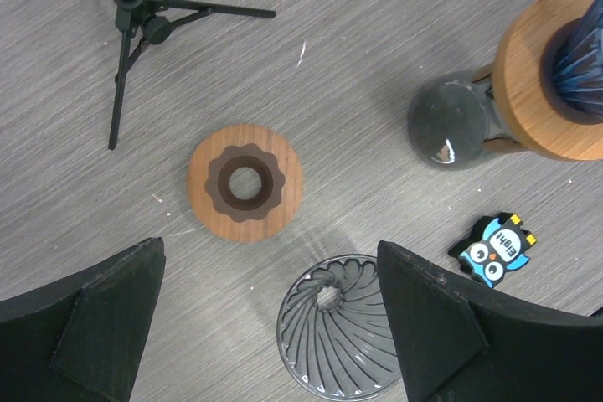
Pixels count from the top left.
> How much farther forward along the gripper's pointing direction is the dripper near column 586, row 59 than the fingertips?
Around 7.5 centimetres.
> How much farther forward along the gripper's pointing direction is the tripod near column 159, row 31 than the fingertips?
Around 18.6 centimetres.
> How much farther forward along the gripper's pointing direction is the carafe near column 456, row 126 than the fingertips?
Around 14.2 centimetres.
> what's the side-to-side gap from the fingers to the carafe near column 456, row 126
14.3 centimetres to the right.
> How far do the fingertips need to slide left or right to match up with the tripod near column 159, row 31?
8.3 centimetres to the left.
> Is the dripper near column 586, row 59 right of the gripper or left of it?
Right.
